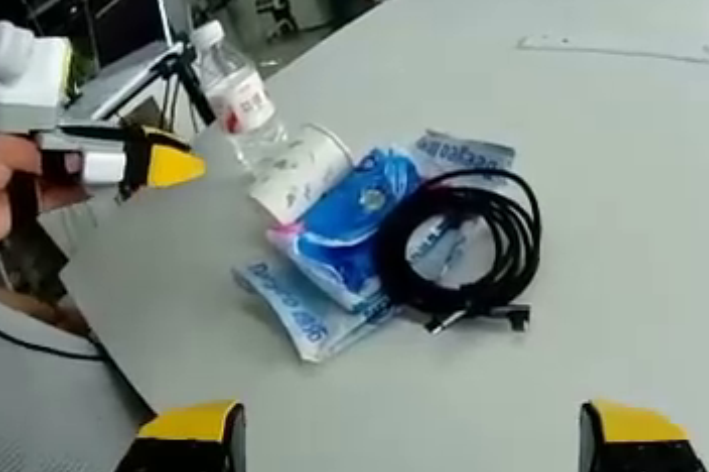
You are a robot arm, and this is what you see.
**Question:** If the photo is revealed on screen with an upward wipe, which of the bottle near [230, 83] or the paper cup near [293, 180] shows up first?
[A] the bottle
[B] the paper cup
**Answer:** [B] the paper cup

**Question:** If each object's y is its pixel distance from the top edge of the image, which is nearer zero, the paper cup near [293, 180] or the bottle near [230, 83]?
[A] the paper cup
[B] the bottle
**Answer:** [B] the bottle

